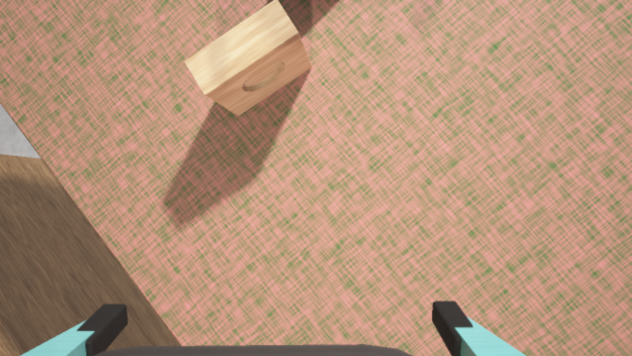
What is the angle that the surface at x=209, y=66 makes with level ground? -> 0°
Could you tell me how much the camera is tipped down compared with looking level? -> 83°
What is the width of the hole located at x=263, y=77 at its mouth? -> 3 centimeters
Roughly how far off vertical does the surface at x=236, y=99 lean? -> 0°
